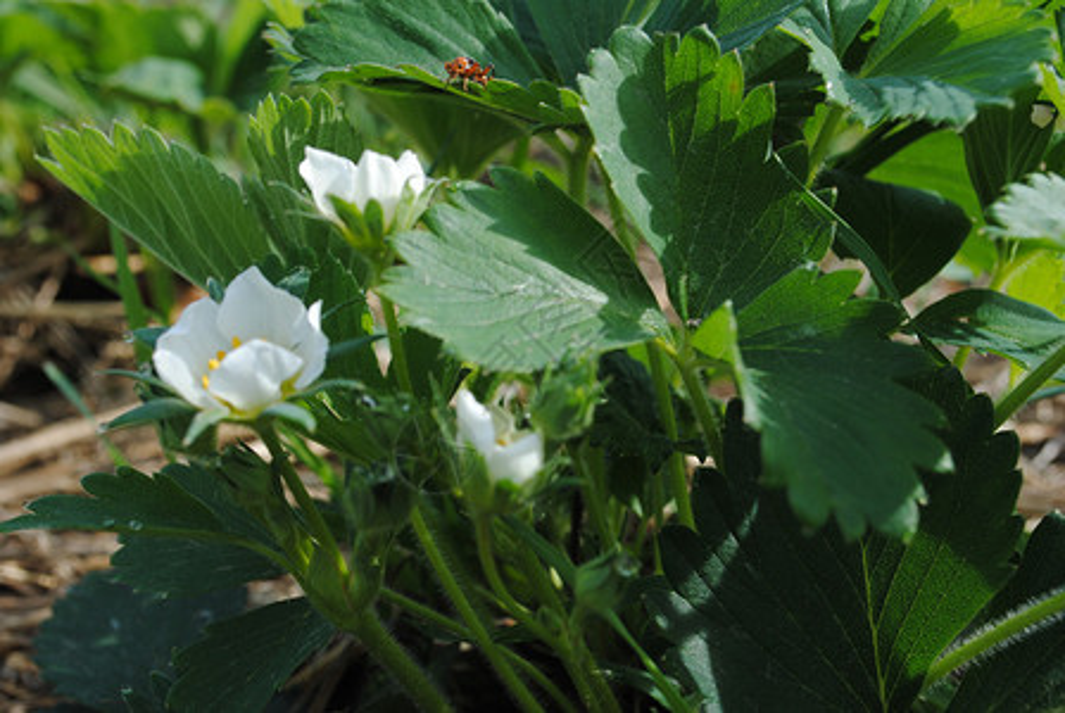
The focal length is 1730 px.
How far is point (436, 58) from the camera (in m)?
0.323
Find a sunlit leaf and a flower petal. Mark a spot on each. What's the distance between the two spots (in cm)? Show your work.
Sunlit leaf: at (521, 279), depth ≈ 27.2 cm
Flower petal: at (191, 352), depth ≈ 26.5 cm
Difference across the image ≈ 5.2 cm
Depth difference = 27.2 − 26.5 = 0.7 cm
Distance = √(difference across the image² + depth difference²) = √(5.2² + 0.7²) = 5.2 cm
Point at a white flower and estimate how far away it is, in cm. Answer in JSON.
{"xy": [243, 348], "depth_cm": 24.8}
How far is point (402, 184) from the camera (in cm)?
27.2
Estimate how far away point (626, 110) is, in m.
0.287
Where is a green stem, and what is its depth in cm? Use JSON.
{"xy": [673, 436], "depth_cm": 30.5}
